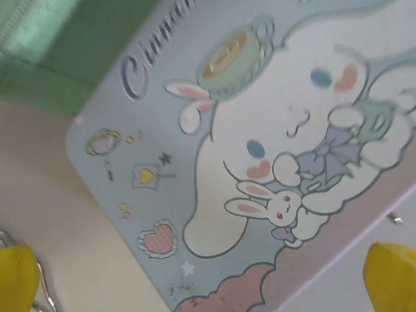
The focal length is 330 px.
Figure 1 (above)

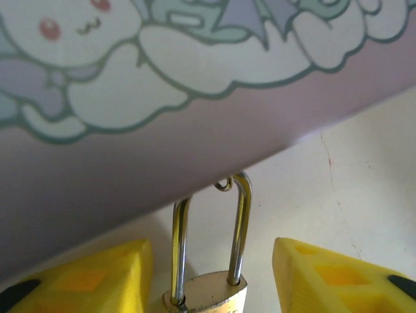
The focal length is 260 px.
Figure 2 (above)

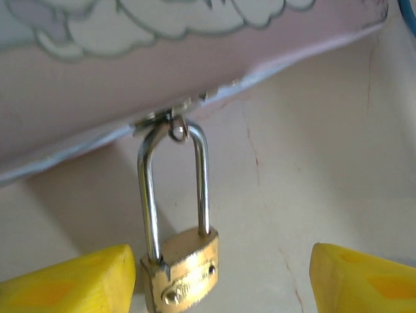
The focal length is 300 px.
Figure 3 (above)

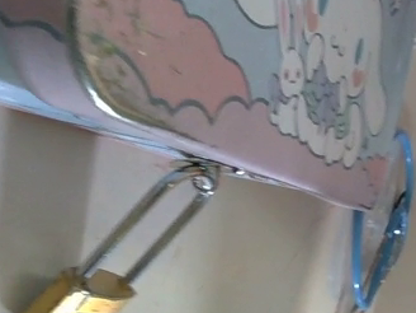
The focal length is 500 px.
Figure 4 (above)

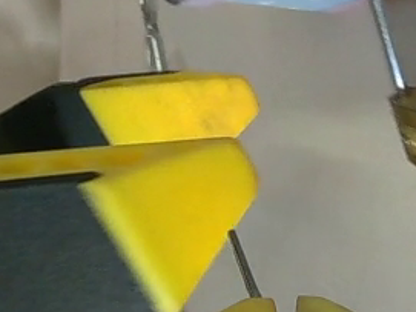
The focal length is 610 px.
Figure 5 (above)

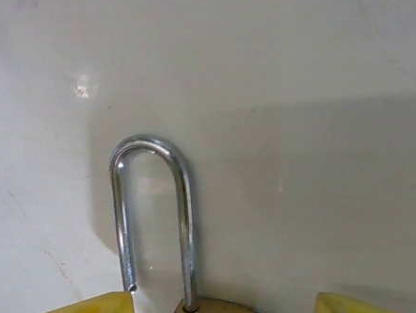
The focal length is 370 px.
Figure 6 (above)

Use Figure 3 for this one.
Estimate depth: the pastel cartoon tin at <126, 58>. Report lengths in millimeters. 47
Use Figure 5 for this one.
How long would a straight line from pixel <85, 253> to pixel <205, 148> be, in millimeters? 34
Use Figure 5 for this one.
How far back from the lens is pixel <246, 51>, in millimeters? 318
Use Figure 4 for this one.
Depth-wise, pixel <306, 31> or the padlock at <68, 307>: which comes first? pixel <306, 31>
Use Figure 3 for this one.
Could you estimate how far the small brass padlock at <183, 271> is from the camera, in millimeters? 104
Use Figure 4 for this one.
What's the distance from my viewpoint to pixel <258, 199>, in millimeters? 275
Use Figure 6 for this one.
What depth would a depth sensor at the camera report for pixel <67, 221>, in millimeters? 122
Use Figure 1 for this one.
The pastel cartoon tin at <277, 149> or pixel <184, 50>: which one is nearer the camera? pastel cartoon tin at <277, 149>
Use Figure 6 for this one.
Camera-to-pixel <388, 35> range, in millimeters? 70
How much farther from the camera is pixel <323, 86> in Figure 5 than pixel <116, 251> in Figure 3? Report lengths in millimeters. 172
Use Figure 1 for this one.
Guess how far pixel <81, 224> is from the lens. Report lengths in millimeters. 261
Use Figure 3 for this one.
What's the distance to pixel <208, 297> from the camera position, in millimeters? 130
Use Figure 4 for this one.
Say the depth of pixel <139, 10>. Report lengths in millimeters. 69
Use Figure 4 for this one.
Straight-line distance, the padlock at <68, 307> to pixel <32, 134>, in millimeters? 50
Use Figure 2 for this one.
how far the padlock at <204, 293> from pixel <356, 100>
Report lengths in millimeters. 74
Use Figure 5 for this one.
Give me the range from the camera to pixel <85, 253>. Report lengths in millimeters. 127
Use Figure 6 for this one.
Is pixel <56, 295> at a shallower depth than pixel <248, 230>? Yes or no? No
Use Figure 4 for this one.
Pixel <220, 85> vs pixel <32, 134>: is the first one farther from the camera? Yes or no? No
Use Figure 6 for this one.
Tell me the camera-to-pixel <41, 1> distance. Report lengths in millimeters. 92
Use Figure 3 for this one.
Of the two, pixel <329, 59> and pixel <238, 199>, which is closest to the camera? pixel <238, 199>
